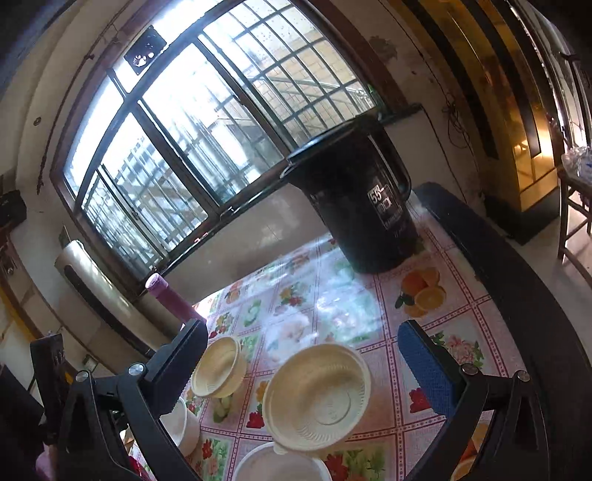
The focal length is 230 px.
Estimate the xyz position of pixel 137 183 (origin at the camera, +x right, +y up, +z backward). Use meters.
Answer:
(-1.257, 0.547, -1.350)

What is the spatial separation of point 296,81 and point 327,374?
4.720ft

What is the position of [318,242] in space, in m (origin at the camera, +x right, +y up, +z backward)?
(0.044, 0.031, -0.601)

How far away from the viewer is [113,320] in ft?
4.694

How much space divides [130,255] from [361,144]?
223.1cm

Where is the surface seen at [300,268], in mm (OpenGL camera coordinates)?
(-2, -33, -568)

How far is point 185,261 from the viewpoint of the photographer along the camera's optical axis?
1522 millimetres

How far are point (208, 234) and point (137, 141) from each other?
0.929 m

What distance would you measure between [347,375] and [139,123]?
70.83 inches

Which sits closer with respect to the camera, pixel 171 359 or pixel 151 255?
pixel 171 359

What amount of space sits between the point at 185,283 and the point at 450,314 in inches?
70.54

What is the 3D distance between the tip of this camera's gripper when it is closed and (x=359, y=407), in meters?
0.187

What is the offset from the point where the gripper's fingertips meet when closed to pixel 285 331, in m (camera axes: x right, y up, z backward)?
(-0.033, -0.111, -0.292)

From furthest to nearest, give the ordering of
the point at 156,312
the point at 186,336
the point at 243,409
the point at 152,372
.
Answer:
1. the point at 156,312
2. the point at 243,409
3. the point at 186,336
4. the point at 152,372

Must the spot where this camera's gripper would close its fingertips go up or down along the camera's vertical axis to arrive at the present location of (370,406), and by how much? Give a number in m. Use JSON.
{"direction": "down", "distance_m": 0.143}

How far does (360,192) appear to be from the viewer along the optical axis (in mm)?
313

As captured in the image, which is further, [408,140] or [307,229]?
[307,229]

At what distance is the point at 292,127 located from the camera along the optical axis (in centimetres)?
120.7

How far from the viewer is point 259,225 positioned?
1329 mm

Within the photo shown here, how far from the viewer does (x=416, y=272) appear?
0.332 m

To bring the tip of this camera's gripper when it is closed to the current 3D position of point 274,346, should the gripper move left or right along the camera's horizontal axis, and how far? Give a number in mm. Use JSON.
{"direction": "left", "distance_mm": 53}

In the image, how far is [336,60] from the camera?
0.976 meters

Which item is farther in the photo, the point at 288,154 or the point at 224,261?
the point at 224,261

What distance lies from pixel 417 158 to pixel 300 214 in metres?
0.734

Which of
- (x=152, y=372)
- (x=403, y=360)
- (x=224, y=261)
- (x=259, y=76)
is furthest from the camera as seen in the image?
(x=224, y=261)

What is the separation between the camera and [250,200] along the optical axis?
128.8 cm

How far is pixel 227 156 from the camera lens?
1.267 metres
